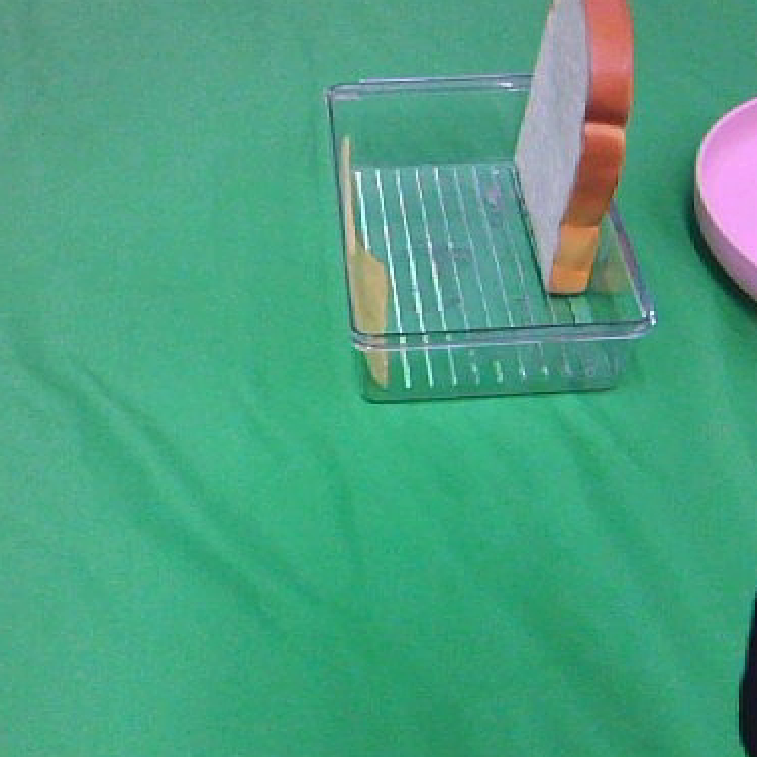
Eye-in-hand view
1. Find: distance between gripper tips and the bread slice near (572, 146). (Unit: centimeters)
37.2
